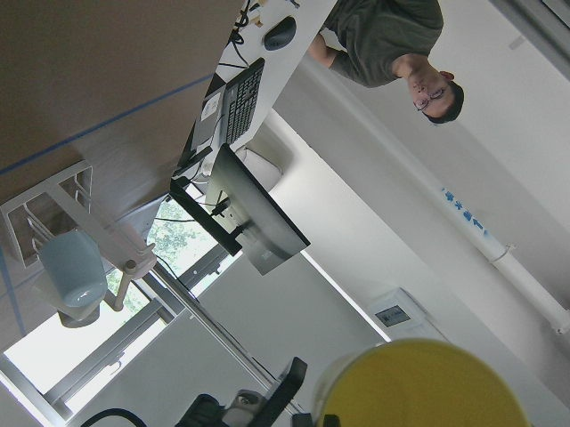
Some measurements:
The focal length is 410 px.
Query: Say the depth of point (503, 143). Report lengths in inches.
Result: ~95.1 inches
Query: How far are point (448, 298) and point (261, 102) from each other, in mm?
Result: ~1619 millimeters
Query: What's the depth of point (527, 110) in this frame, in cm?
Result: ~223.5 centimeters
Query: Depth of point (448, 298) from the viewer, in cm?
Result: ~237.4 centimeters
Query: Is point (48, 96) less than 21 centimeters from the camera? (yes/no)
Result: no
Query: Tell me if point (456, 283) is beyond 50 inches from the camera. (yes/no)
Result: yes
